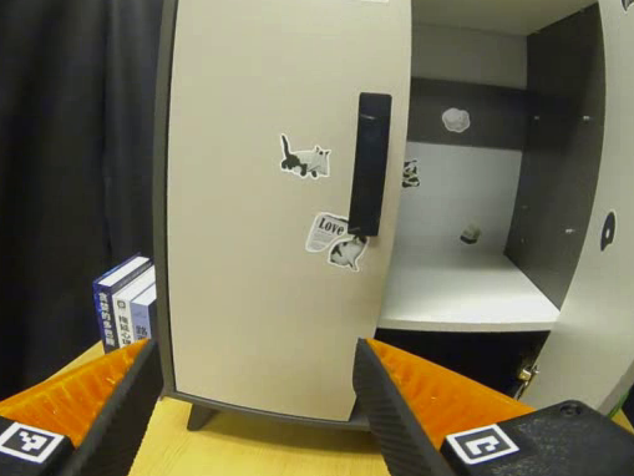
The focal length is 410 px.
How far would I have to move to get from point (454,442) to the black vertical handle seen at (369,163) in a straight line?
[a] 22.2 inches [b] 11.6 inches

b

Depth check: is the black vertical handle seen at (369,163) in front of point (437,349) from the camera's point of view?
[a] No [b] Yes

b

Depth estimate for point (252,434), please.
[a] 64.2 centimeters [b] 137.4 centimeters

a

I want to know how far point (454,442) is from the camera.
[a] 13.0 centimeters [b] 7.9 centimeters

b

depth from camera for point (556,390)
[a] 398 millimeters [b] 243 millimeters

a

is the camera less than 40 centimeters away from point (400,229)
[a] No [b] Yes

a

